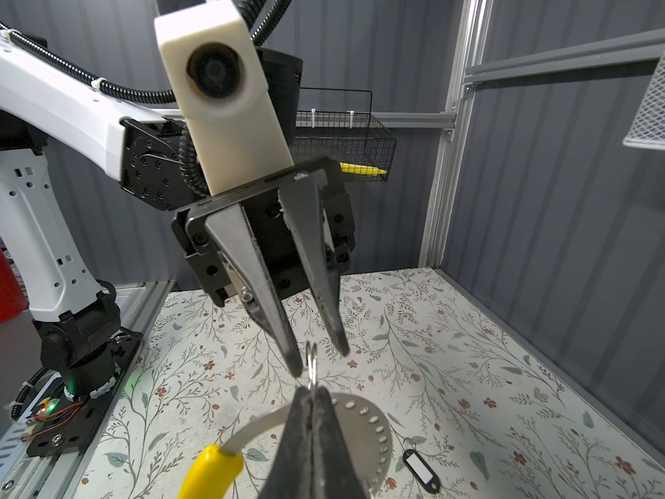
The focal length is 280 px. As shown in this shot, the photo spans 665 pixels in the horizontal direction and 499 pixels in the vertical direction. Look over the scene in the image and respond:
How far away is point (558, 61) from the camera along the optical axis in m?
0.484

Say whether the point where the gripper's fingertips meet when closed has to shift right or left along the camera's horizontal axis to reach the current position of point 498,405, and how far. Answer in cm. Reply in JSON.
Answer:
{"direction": "right", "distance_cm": 25.6}

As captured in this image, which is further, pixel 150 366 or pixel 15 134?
pixel 150 366

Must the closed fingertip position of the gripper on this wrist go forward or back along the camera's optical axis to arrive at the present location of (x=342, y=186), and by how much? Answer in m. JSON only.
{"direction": "forward", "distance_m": 0.078}

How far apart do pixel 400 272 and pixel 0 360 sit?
856 millimetres

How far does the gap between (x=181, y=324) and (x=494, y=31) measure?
0.890 meters

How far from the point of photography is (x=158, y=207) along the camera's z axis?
9.22 inches

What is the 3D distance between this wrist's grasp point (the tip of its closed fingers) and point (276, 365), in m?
0.425

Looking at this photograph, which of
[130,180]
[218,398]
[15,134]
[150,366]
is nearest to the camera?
[130,180]

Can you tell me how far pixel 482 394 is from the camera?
1.516 ft

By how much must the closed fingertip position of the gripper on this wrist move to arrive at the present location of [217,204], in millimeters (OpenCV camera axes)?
(-56, -72, 54)

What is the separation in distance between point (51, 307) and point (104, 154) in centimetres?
24.8

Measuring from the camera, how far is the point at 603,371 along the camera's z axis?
0.483 meters

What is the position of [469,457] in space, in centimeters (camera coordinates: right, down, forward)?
(17.4, 25.0, 37.9)

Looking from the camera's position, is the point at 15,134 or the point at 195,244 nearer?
the point at 195,244

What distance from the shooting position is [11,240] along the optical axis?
1.032 ft

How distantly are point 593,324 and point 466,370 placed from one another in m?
0.210

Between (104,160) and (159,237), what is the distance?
48.5 centimetres

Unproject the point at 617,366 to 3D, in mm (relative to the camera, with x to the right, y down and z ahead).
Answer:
(433, 166, 464)

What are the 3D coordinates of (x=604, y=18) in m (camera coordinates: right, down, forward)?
(0.402, -0.322, 0.438)

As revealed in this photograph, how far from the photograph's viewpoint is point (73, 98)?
0.232 m

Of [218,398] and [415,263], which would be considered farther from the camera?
[415,263]

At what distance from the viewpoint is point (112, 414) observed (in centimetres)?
38.9

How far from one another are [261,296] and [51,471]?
45.0 cm

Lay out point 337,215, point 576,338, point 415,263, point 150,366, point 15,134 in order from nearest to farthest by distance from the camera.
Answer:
point 337,215 < point 15,134 < point 150,366 < point 576,338 < point 415,263

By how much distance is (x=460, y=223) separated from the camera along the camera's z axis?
2.518 feet

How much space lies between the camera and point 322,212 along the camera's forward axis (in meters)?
0.136
